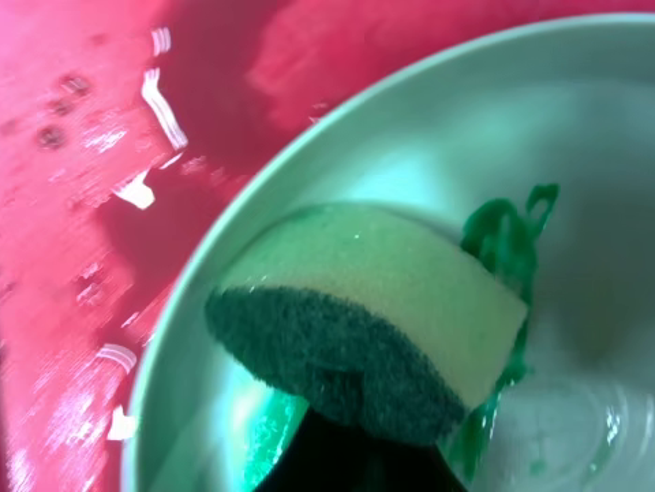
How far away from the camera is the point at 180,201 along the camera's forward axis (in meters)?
0.10

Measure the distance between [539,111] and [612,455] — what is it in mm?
89

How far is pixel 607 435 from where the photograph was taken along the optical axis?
106mm

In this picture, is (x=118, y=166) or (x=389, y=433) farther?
(x=118, y=166)

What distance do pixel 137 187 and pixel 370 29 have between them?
58 mm

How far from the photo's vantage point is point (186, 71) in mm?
91

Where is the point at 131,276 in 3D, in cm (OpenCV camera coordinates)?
(-4.2, 0.7, 10.0)

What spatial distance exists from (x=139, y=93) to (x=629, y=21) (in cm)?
10.2

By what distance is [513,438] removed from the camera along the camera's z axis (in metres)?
0.10

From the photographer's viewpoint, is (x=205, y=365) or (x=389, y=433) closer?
(x=389, y=433)

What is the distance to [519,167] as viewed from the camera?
9.3 centimetres

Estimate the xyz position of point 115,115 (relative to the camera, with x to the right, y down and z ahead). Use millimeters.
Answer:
(-42, -26, 93)

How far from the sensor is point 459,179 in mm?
94

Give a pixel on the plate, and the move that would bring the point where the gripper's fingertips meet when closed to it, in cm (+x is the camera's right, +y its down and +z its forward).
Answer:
(637, 205), offset (6.3, -4.3, 0.0)

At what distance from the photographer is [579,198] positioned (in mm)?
94

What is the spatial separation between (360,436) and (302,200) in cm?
4.8

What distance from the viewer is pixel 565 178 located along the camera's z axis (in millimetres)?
93

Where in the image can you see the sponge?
(365, 321)
